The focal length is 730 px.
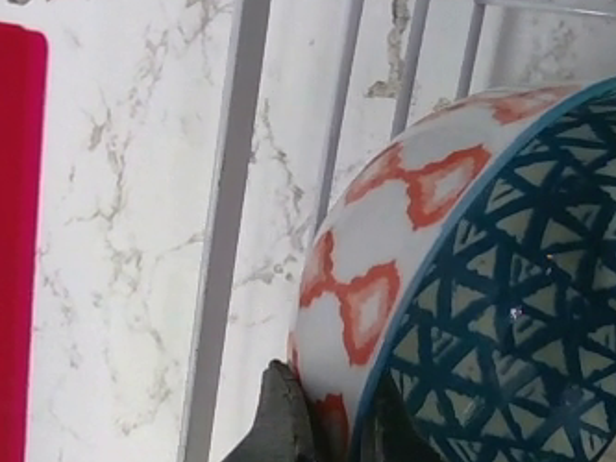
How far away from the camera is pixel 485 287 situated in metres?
0.173

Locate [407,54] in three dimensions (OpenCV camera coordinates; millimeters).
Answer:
(33, -58, 246)

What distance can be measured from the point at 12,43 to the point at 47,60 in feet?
0.067

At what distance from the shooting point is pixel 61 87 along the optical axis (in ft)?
1.043

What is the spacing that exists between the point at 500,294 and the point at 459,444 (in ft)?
0.125

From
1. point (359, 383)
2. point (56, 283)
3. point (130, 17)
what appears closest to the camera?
point (359, 383)

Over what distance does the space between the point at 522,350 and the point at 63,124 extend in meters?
0.224

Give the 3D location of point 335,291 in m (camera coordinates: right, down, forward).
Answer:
(0.005, 0.011, 0.127)

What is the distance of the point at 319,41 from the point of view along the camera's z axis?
0.261 meters

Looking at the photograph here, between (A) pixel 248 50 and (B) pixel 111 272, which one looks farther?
(B) pixel 111 272

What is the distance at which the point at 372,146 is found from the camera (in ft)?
0.834

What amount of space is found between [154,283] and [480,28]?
16.2cm

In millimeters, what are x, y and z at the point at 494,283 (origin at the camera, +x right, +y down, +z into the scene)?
(46, 13, 174)

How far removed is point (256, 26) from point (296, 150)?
0.047m

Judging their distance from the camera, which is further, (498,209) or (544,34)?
(544,34)

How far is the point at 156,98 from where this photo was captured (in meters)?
0.295

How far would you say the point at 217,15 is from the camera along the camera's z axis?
279 millimetres

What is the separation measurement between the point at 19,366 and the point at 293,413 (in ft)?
0.884

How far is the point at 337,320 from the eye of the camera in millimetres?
123

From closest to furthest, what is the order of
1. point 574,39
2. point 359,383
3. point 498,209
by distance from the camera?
point 359,383
point 498,209
point 574,39

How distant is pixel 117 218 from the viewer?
0.311 metres

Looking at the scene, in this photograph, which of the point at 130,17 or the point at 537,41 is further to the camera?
the point at 130,17

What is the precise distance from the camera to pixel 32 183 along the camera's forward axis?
13.01 inches
